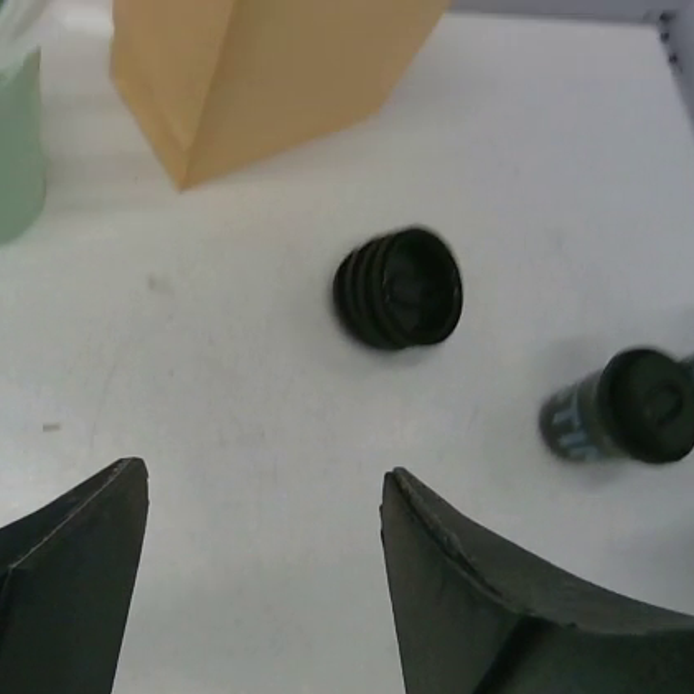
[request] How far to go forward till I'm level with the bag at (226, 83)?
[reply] 12.7 inches.
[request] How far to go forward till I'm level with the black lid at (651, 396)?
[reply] 8.7 inches.
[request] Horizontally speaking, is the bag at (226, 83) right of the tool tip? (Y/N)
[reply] N.
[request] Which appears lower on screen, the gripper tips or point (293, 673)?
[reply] Point (293, 673).
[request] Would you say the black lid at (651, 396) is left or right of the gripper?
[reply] Right.
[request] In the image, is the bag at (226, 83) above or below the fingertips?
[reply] Above.
